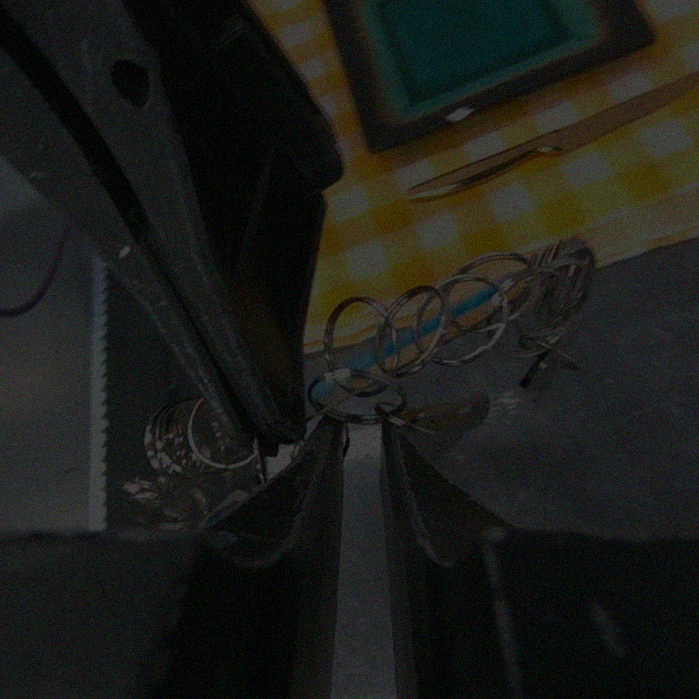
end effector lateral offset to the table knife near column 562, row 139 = right: 13.4 cm
